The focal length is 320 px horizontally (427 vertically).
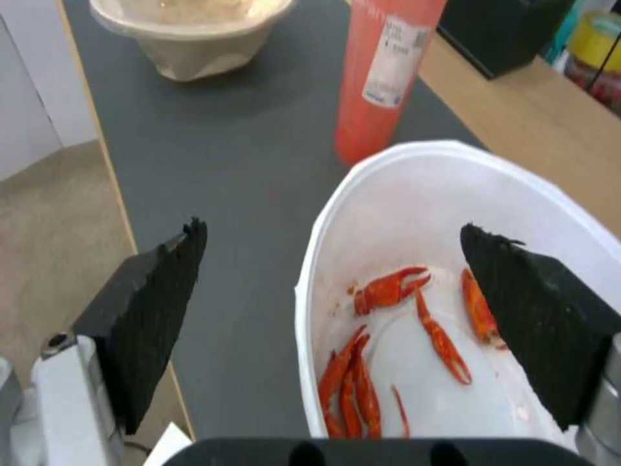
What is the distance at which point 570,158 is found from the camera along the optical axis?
41.7 cm

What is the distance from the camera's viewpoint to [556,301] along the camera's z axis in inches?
3.22

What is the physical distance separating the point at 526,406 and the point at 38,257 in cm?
131.8

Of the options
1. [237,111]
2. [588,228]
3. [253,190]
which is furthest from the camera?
[237,111]

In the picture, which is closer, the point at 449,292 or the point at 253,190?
the point at 449,292

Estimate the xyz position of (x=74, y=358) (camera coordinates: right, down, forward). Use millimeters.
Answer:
(-49, 20, 64)

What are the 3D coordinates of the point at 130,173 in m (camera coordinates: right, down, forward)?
(-0.176, -0.043, 0.307)

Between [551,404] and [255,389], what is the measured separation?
0.609ft

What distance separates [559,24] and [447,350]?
0.50 meters

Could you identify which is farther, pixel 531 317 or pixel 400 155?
pixel 400 155

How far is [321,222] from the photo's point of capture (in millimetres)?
182

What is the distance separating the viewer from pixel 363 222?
0.23m

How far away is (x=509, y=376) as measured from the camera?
24.8 cm

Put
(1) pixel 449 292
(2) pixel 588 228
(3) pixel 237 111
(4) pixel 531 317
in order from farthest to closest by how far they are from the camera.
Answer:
(3) pixel 237 111 > (1) pixel 449 292 > (2) pixel 588 228 > (4) pixel 531 317

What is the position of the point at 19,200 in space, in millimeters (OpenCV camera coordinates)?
(-1033, -85, 1110)

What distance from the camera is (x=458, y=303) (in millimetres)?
272

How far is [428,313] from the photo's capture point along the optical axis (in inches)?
10.23

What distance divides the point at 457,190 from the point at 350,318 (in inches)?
4.48

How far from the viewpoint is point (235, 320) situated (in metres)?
0.25

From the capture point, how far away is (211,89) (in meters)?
0.38

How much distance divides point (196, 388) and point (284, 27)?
39.8cm

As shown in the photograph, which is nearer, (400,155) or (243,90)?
(400,155)

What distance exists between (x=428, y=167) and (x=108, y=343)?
0.22 meters
